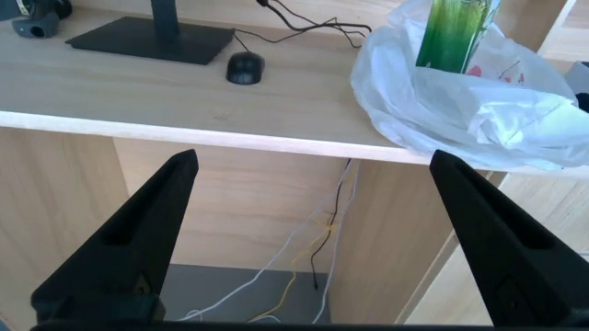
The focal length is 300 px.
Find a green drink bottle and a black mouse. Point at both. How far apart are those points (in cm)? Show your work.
Green drink bottle: at (456, 33), depth ≈ 31.8 cm
Black mouse: at (245, 67), depth ≈ 39.9 cm
Difference in the image plane ≈ 24.2 cm
Depth difference = 39.9 − 31.8 = 8.1 cm
Distance = √(difference in the image plane² + depth difference²) = √(24.2² + 8.1²) = 25.5 cm
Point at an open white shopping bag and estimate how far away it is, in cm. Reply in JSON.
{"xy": [460, 101], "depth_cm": 25.0}
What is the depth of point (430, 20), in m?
0.330
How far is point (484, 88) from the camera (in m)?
0.230
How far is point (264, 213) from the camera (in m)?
0.989
